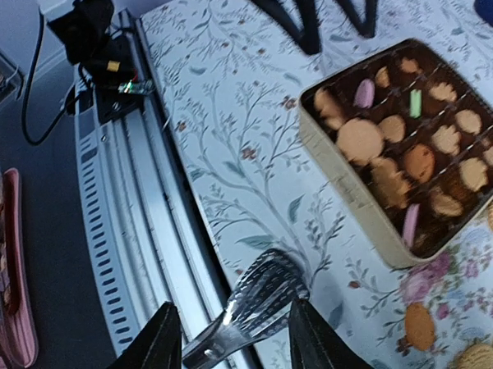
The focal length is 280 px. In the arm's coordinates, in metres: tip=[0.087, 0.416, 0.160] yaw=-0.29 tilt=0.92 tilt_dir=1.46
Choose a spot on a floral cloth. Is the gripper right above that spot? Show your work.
Floral cloth: at (234, 75)
Where the gripper would land: (264, 305)
Offset right in the image ≈ -0.028 m
Offset up in the image ≈ 0.265 m
Image right, in the arm's axes = (cos(yaw), sin(yaw)) = (cos(-0.29), sin(-0.29)) = (0.958, -0.286)
Image up, in the arm's axes = (-sin(yaw), cos(yaw)) = (0.286, 0.958)
Move = offset right · image right + offset up · image up = -0.028 · (0.958, -0.286) + 0.265 · (0.286, 0.958) = (0.049, 0.262) m
New position = tip + move = (0.087, 0.416) + (0.049, 0.262) = (0.136, 0.678) m
Length of the move = √(0.049² + 0.262²) = 0.267 m
Lined up (within 0.02 m)? 0.267 ≥ 0.02, so no
